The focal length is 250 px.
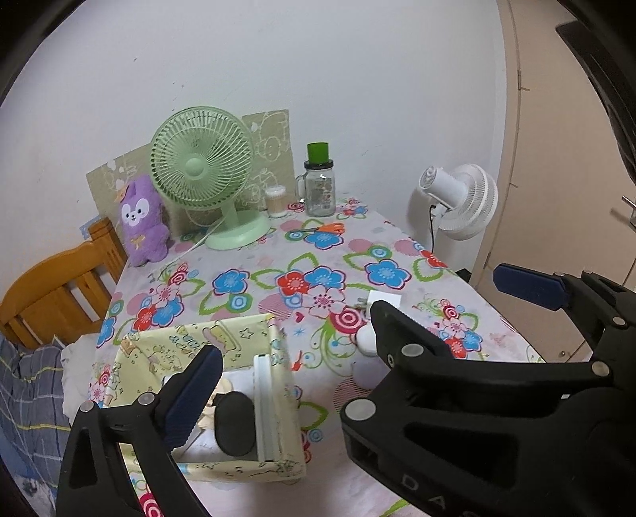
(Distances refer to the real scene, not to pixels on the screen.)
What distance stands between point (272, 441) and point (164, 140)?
483 mm

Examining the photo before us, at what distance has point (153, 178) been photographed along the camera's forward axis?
373 mm

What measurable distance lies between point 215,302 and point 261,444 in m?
0.275

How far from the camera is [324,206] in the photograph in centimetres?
59.5

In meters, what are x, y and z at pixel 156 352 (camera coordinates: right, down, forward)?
(-0.199, 0.089, 0.238)

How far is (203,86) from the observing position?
412 millimetres

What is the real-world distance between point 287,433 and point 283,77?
71.5 centimetres

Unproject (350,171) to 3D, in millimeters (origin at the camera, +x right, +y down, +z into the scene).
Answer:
(94, -337, 717)

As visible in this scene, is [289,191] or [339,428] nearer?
[339,428]

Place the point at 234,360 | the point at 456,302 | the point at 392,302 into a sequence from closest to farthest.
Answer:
1. the point at 234,360
2. the point at 392,302
3. the point at 456,302

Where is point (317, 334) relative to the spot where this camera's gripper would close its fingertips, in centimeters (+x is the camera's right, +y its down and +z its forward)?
(-0.5, 4.4, 20.6)

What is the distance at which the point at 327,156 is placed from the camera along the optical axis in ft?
1.745

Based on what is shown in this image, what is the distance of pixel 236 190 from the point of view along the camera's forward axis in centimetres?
44.3

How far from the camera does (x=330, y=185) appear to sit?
0.571 metres

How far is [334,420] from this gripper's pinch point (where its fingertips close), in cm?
16.7

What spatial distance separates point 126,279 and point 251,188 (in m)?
0.422

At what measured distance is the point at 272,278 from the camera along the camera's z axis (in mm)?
438

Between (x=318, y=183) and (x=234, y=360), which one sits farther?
(x=318, y=183)

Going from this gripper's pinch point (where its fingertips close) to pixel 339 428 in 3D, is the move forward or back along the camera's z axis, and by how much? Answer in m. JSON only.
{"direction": "forward", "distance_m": 0.102}

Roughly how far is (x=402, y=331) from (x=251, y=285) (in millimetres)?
372

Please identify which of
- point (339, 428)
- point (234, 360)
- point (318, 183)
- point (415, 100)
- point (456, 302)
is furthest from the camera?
point (415, 100)

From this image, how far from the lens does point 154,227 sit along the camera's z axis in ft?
1.610

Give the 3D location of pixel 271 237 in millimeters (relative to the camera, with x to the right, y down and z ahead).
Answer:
(-112, -93, 551)

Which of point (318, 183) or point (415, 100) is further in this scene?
point (415, 100)

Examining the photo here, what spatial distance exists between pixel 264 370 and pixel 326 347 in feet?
0.337

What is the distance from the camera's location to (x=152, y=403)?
64 mm

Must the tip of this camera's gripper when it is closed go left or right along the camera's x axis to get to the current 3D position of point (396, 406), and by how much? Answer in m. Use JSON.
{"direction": "right", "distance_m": 0.020}
